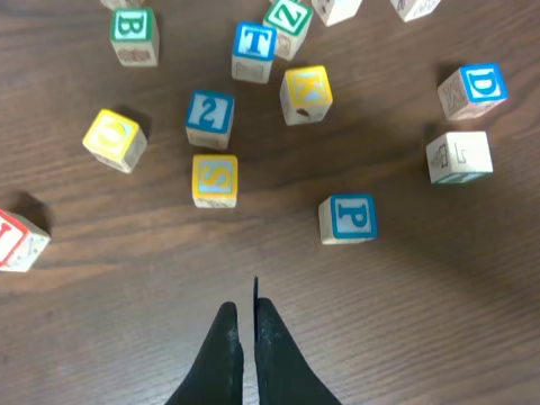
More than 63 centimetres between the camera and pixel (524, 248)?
No
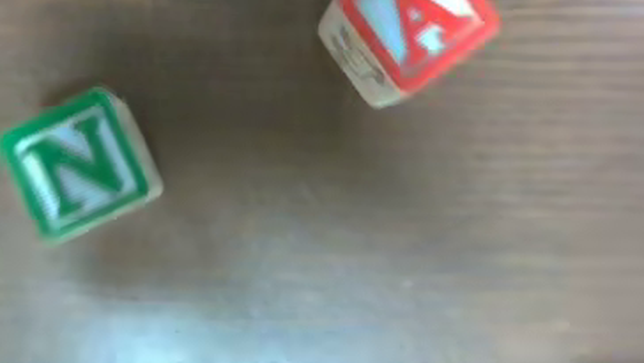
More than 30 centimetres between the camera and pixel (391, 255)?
No
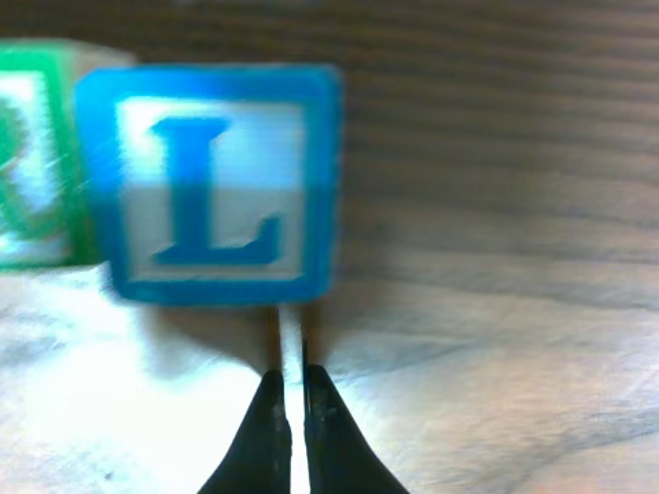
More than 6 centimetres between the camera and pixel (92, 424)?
Yes
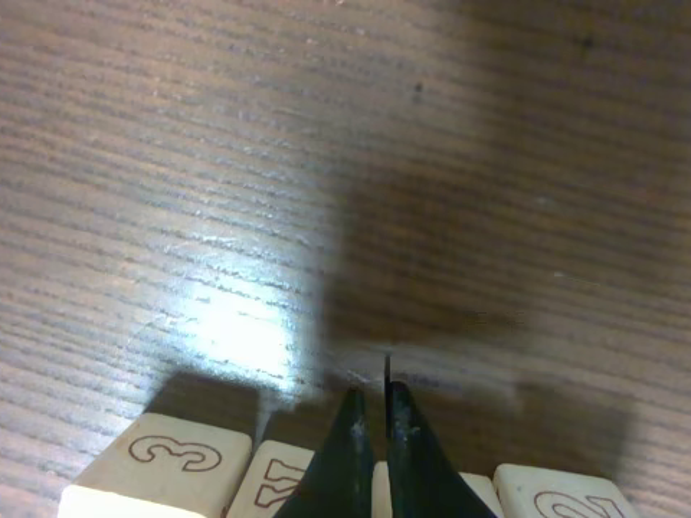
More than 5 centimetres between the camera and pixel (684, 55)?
Yes
